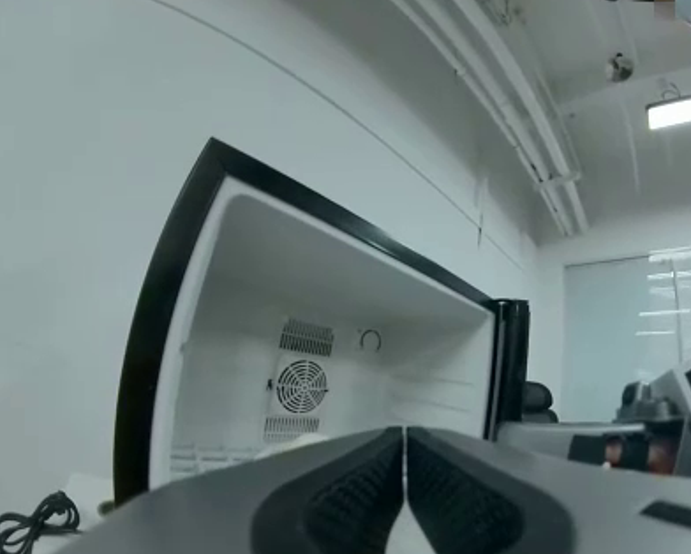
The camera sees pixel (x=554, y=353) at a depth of 1985 millimeters.
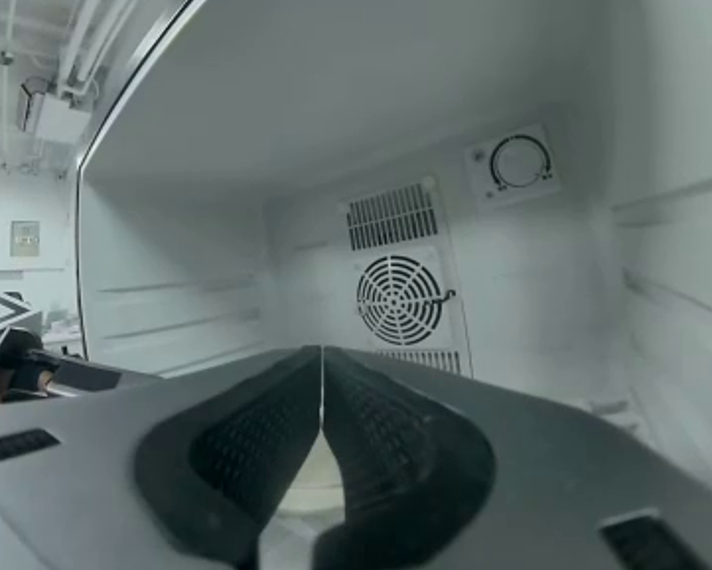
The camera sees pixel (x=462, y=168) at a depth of 227 millimeters.
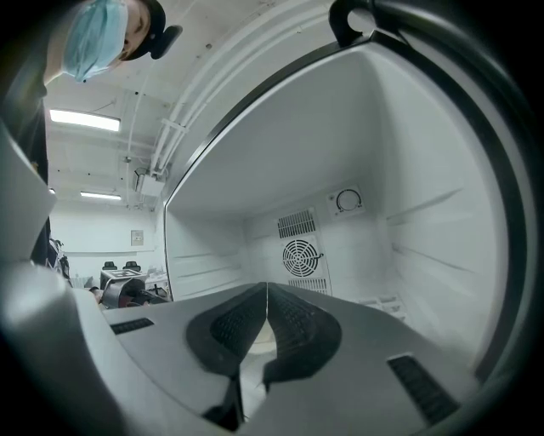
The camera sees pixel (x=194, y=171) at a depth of 149 millimeters.
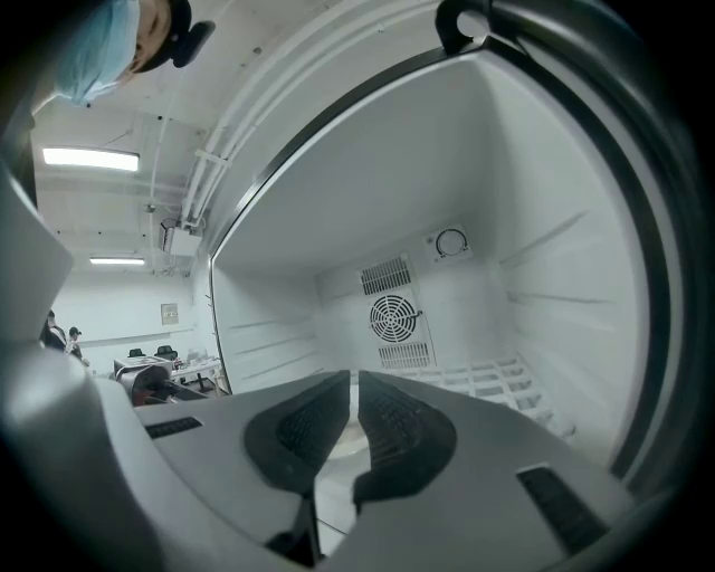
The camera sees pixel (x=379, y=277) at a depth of 296 millimeters.
